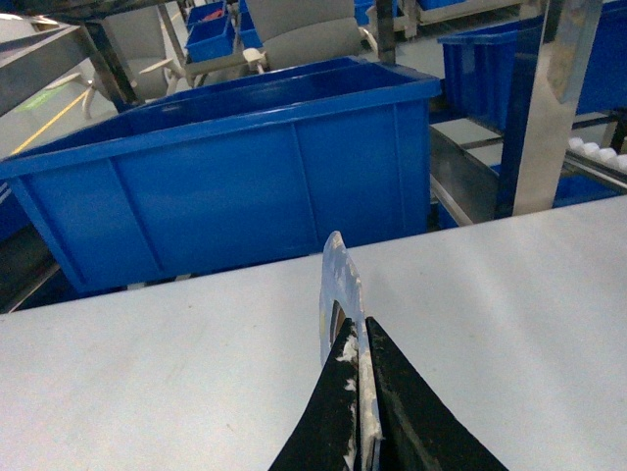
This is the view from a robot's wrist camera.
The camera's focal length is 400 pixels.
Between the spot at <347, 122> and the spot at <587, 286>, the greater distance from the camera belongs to the spot at <347, 122>.
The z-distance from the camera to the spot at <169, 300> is 38.3 centimetres.
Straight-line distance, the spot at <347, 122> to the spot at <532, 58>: 16.4 centimetres.
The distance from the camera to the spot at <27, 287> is 56.0 centimetres.
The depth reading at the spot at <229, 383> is 30.0 centimetres.
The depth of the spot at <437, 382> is 26.9 centimetres.
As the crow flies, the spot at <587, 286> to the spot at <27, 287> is 68.2 centimetres.
